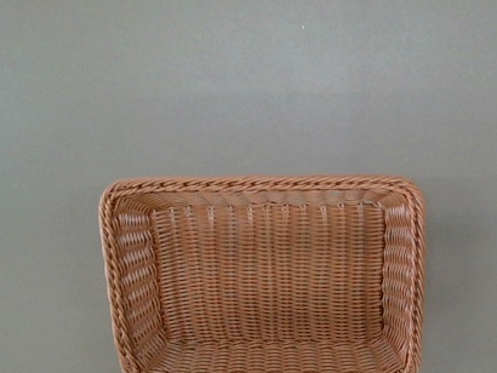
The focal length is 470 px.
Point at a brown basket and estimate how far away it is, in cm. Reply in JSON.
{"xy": [251, 283], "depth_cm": 56.3}
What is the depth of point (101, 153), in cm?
53.2
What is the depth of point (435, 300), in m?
0.566
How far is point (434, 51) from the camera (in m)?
0.504
